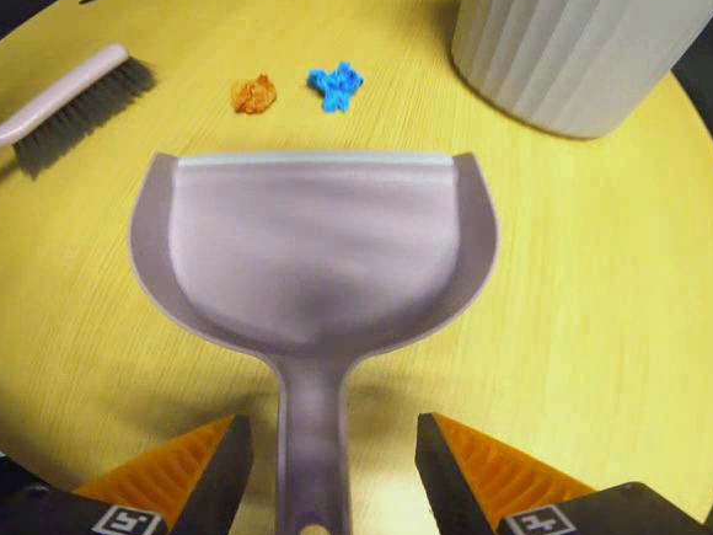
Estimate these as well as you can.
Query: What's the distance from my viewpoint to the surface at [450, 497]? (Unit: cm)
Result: 9.7 centimeters.
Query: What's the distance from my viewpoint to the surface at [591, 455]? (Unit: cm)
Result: 19.6 centimeters.
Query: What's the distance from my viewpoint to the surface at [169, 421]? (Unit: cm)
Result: 18.9 centimeters.
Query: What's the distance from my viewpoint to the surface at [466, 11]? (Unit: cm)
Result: 26.9 centimeters.
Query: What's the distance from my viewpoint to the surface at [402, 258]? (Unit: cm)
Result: 23.4 centimeters.
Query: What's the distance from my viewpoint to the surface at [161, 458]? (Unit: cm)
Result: 10.3 centimeters.
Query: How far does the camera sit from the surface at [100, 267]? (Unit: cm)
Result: 22.5 centimeters.
